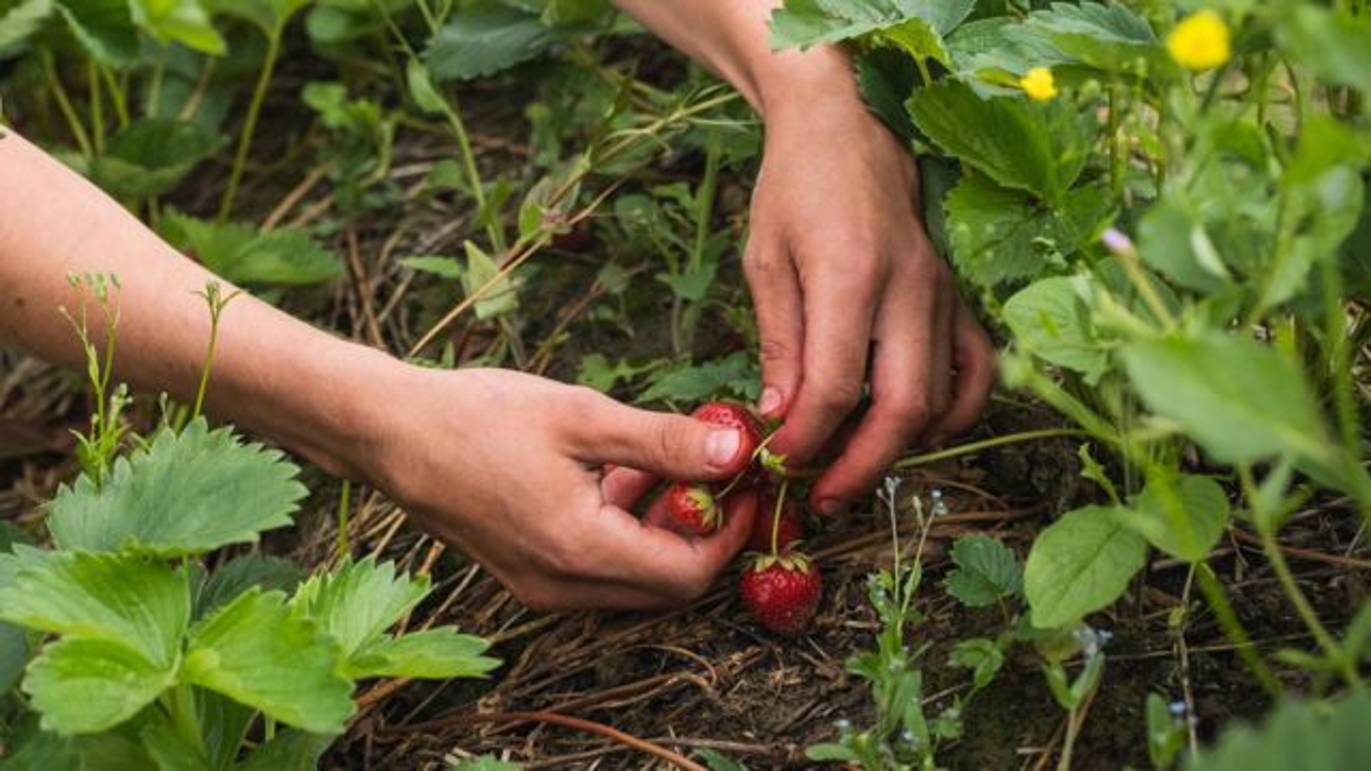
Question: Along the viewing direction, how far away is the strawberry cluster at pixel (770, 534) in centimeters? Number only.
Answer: 95.6

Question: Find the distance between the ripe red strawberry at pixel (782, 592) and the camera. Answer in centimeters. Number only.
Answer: 93.1

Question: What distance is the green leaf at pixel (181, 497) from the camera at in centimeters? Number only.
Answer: 87.2

